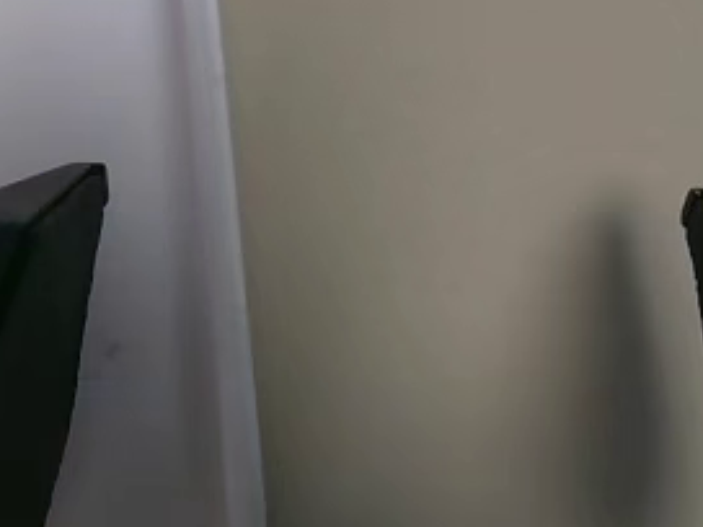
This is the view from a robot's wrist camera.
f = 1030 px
What distance separates the point at 476,107 from the camera? In inches, please. Return JSON. Answer: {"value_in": 5.6}
Find the depth of the tray at 58,68. In inches, please. Return JSON. Answer: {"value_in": 5.4}
Is the separation between the point at 600,213 and the camera under 3 inches? Return JSON. Answer: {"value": false}
For this image, is the camera closer to the point at 329,96 or not, when compared with the point at 29,424? Return JSON. Answer: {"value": false}
